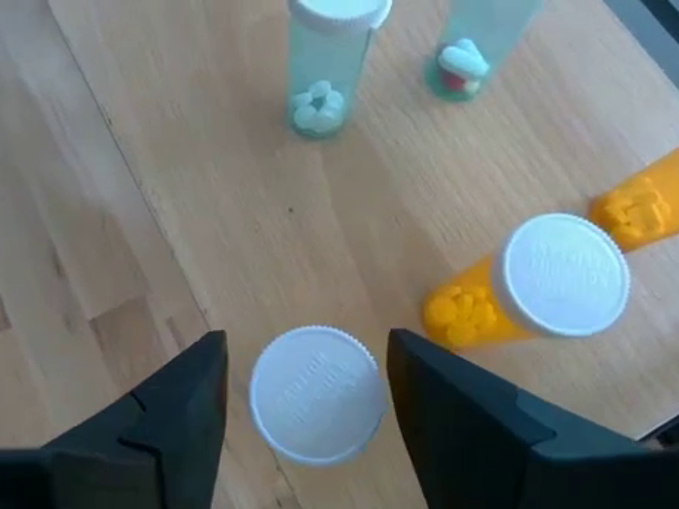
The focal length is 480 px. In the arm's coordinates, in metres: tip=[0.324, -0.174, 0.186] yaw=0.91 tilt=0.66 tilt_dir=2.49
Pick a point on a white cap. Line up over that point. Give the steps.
White cap: at (317, 391)
Going straight down, the gripper lands at: (317, 347)
Error right in the picture ≈ -0.002 m
Error up in the picture ≈ -0.010 m
Picture right, in the arm's axes = (cos(yaw), sin(yaw)) = (cos(0.91), sin(0.91)) = (0.614, 0.790)
Picture up, in the arm's axes = (-sin(yaw), cos(yaw)) = (-0.790, 0.614)
Move = error right * picture right + error up * picture up = -0.002 * (0.614, 0.790) + (-0.010) * (-0.790, 0.614) = (0.007, -0.008) m
New position = tip + move = (0.324, -0.174) + (0.007, -0.008) = (0.331, -0.182) m
Distance to move = sqrt(0.007^2 + (-0.008)^2) = 0.011 m
Lined up before the move (within 0.02 m)? 0.011 < 0.02, so yes
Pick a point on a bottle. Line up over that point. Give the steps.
Bottle: at (545, 289)
Going straight down, the gripper lands at: (317, 347)
Error right in the picture ≈ 0.045 m
Error up in the picture ≈ 0.009 m
Picture right, in the arm's axes = (cos(yaw), sin(yaw)) = (cos(0.91), sin(0.91)) = (0.614, 0.790)
Picture up, in the arm's axes = (-sin(yaw), cos(yaw)) = (-0.790, 0.614)
Move = error right * picture right + error up * picture up = 0.045 * (0.614, 0.790) + 0.009 * (-0.790, 0.614) = (0.021, 0.041) m
New position = tip + move = (0.324, -0.174) + (0.021, 0.041) = (0.345, -0.133) m
Distance to move = sqrt(0.021^2 + 0.041^2) = 0.046 m
Lined up before the move (within 0.02 m)? 0.046 >= 0.02, so no
